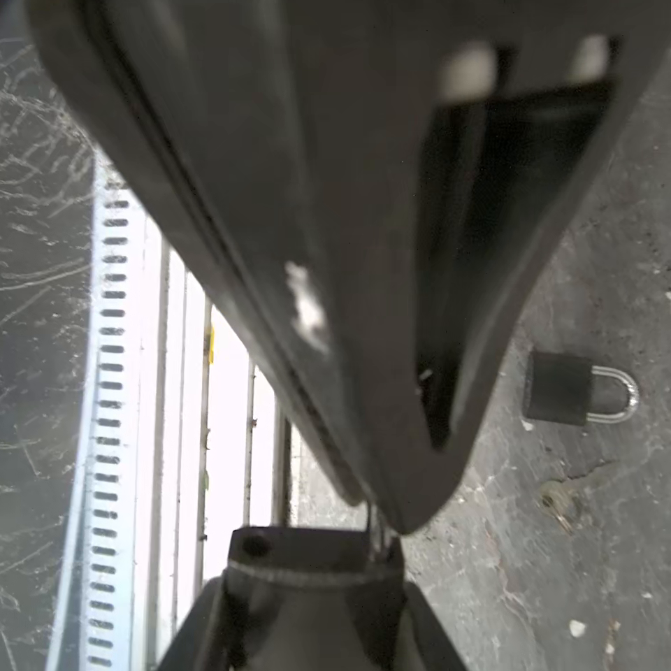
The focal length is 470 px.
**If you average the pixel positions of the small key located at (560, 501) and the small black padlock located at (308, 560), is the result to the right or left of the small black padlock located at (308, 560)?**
right

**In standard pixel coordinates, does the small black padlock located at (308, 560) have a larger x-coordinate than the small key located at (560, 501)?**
no

